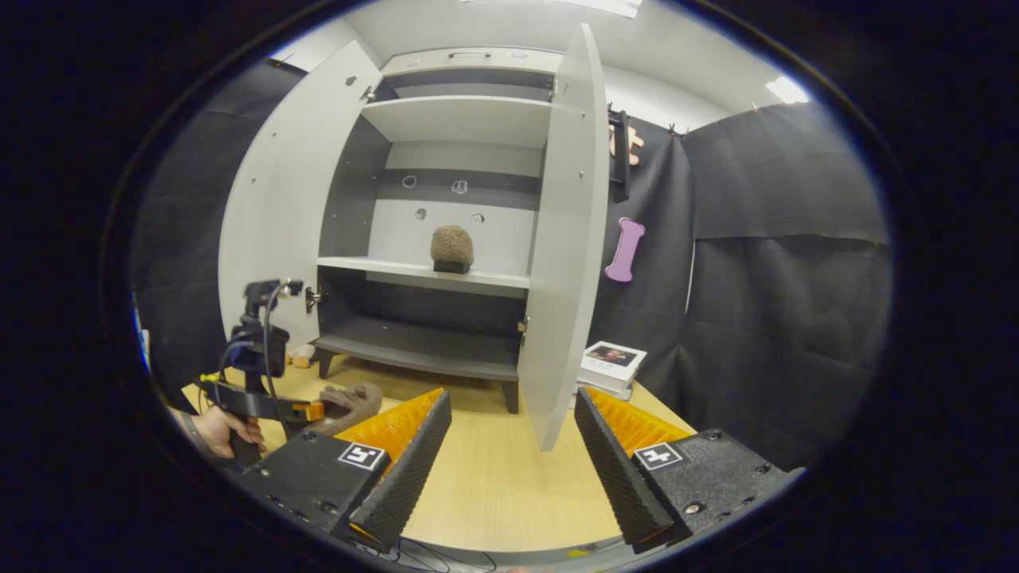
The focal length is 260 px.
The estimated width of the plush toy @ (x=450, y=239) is 2.8 in.
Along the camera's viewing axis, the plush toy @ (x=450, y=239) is 15.9 in out.
